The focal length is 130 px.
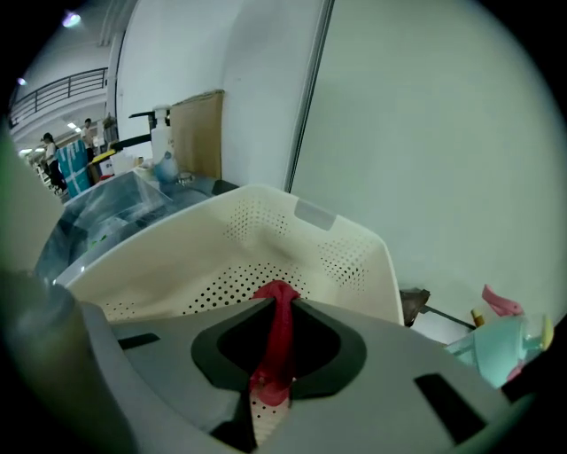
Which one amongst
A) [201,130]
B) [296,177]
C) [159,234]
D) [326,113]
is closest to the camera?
[159,234]

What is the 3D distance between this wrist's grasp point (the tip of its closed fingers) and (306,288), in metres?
0.16

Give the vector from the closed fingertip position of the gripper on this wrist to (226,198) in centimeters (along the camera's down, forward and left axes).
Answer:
(-10.0, 8.4, 8.0)

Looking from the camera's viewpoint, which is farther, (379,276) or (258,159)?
(258,159)

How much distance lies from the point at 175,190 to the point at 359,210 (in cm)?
50.6

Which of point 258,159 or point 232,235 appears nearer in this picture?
point 232,235

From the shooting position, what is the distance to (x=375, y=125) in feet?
0.87

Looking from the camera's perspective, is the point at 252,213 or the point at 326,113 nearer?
the point at 252,213

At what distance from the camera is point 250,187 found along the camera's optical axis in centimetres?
22.9

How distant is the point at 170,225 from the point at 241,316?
0.13m

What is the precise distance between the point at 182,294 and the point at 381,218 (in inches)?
21.52

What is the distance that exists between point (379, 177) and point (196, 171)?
0.54m

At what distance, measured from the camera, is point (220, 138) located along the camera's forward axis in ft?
0.85

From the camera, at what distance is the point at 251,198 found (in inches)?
9.56

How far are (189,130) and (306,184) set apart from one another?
399 mm

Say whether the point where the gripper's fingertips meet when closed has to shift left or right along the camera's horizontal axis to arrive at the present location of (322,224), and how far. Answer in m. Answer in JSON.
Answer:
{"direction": "right", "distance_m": 0.075}

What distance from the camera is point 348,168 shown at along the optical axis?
0.36 metres

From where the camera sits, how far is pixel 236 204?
0.22 meters

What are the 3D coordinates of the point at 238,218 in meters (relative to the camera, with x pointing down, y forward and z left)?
(-0.020, 0.237, 0.083)

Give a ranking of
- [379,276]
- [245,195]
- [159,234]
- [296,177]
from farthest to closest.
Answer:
[296,177]
[245,195]
[379,276]
[159,234]

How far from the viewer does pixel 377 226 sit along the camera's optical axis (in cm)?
40.4

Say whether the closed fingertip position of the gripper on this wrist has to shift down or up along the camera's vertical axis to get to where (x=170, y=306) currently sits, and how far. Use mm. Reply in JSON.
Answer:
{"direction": "down", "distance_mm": 67}

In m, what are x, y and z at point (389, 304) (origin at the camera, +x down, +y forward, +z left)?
(0.080, 0.109, -0.112)

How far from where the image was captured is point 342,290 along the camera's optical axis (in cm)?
23.9

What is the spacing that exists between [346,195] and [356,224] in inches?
9.12

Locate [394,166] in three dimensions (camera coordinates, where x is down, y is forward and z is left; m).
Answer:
(-0.179, 0.294, -0.313)

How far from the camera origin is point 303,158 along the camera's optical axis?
400mm
